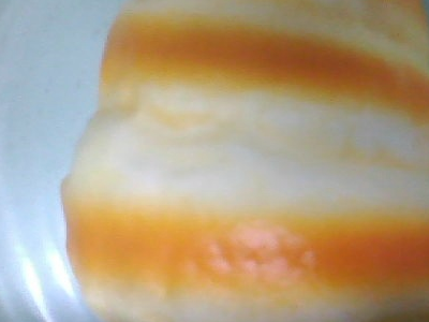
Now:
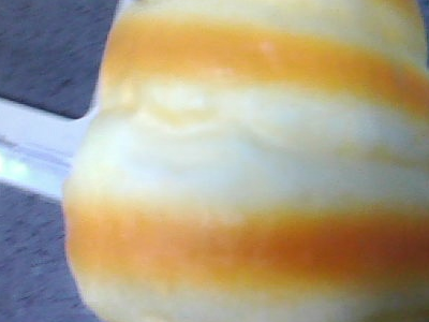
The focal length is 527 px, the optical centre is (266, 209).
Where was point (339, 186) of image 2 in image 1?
moved
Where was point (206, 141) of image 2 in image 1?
moved
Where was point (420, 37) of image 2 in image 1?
moved
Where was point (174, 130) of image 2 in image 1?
moved
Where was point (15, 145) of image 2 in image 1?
out of view
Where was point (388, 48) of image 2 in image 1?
moved
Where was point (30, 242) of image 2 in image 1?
out of view
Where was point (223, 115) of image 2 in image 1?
moved
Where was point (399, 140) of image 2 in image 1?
moved
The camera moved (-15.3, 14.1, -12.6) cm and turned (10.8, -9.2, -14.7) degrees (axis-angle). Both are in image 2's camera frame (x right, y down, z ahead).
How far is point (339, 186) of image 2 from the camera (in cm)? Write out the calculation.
Match in image 1: it moved, so can't triangulate
Depth by eye: about 7.2 cm
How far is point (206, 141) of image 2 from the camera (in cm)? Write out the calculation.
Match in image 1: it moved, so can't triangulate
Depth by eye: about 7.3 cm
